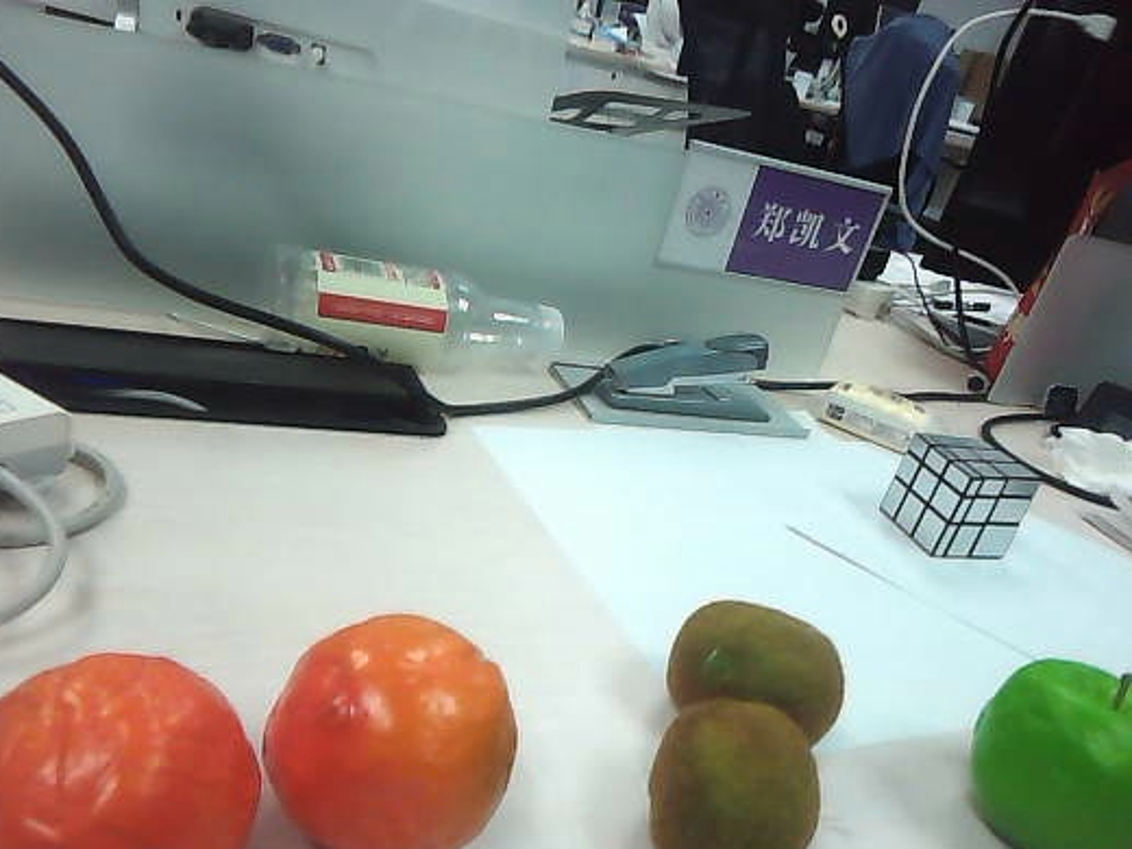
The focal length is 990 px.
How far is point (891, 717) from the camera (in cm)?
45.5
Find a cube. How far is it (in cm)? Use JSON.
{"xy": [961, 495], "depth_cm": 59.8}
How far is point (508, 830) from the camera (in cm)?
34.0
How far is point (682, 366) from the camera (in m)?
0.698
